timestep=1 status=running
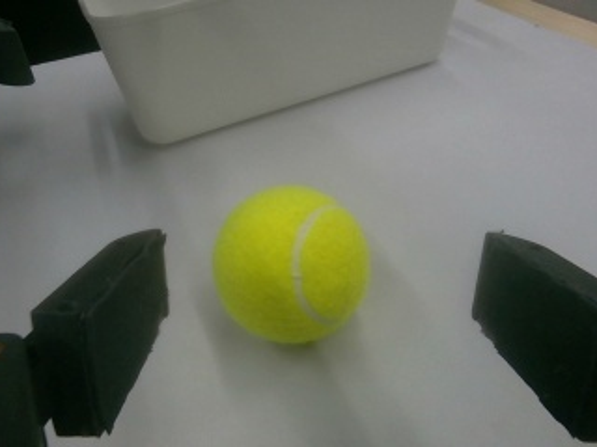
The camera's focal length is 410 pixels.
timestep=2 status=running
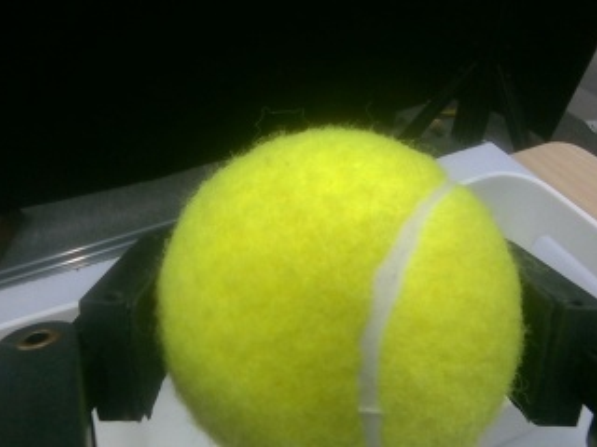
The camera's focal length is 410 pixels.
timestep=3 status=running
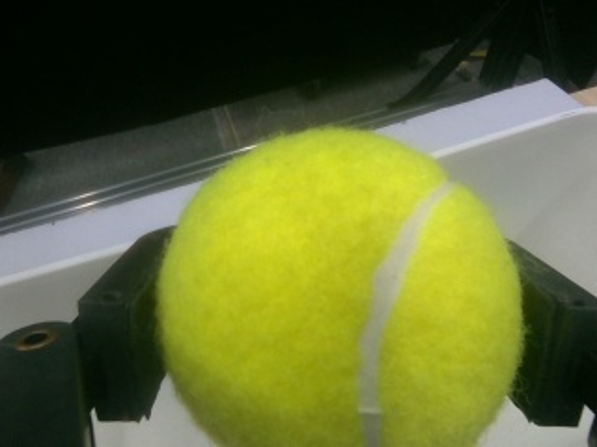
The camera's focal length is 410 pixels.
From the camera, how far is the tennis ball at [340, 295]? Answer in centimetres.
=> 5.7
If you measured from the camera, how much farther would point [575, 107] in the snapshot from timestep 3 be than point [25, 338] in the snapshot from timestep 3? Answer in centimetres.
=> 24.1
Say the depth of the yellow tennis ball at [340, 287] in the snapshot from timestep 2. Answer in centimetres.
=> 5.5
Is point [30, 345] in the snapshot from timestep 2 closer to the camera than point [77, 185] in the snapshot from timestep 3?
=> Yes.
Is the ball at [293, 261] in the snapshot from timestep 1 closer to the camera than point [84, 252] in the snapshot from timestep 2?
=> Yes.
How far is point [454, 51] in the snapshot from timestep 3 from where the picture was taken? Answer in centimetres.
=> 123.3
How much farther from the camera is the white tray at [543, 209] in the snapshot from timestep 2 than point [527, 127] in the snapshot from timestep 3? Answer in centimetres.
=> 5.2
